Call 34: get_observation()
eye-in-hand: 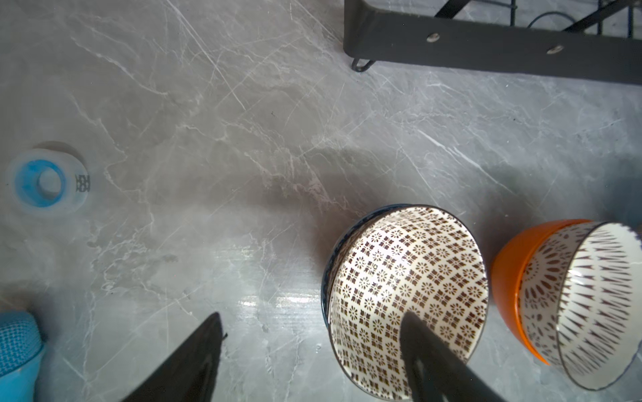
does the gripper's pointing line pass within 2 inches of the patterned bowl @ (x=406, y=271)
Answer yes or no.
No.
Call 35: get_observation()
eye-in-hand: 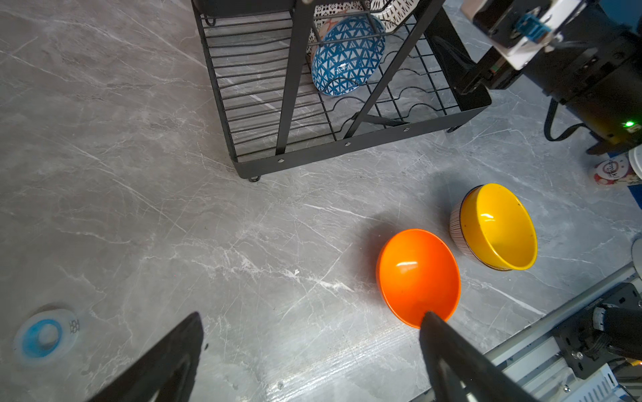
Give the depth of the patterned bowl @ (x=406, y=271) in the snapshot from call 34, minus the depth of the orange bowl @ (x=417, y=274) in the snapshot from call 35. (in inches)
-5.5
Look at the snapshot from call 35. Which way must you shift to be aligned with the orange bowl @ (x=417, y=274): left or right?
right
